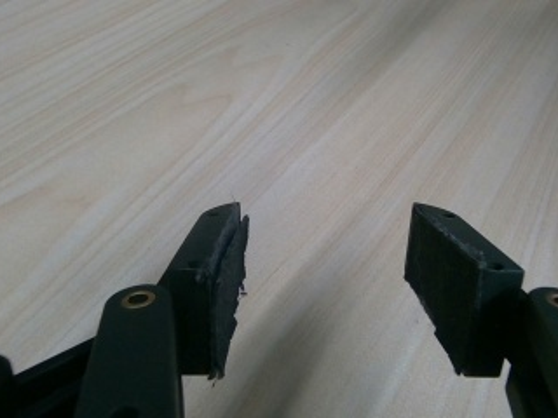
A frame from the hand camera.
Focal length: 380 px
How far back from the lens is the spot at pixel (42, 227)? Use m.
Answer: 0.147 metres
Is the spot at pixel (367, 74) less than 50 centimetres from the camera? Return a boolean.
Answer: True
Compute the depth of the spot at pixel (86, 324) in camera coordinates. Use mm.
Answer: 131 millimetres
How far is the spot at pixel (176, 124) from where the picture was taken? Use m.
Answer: 0.177 metres
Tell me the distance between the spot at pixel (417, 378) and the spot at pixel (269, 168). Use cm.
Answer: 10.2 centimetres
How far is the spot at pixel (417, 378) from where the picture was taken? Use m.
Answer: 0.130 metres
